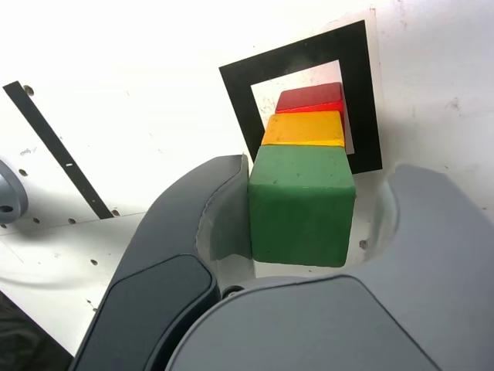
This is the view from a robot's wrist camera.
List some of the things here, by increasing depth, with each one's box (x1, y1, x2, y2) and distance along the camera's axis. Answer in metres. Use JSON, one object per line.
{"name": "yellow block", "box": [262, 111, 345, 148], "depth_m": 0.153}
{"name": "red block", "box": [276, 82, 345, 133], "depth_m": 0.181}

